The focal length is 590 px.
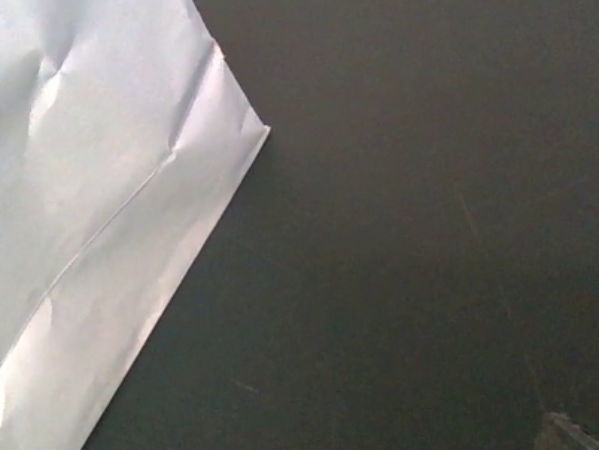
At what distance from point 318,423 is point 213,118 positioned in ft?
0.419

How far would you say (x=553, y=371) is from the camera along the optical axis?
0.199 metres

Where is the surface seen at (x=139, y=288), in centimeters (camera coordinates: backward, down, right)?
(-23.4, 2.6, -6.6)

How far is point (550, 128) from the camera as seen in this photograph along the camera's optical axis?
249mm

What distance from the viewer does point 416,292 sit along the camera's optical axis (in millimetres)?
226

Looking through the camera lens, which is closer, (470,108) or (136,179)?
(136,179)

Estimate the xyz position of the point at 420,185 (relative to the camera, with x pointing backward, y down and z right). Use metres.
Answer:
(-0.251, -0.016, 0.050)

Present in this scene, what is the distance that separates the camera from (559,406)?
0.193 metres

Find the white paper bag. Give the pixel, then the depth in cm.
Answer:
(0, 185), 16.6 cm

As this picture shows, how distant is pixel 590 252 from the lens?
21.8 centimetres

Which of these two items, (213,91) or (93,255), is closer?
(93,255)

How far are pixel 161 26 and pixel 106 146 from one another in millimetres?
50

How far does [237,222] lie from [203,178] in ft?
0.100

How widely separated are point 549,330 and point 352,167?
0.105 meters

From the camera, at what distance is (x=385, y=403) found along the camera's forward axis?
0.207 m

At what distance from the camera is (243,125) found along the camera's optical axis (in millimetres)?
265

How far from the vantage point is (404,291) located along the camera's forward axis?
228mm

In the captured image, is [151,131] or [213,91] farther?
[213,91]
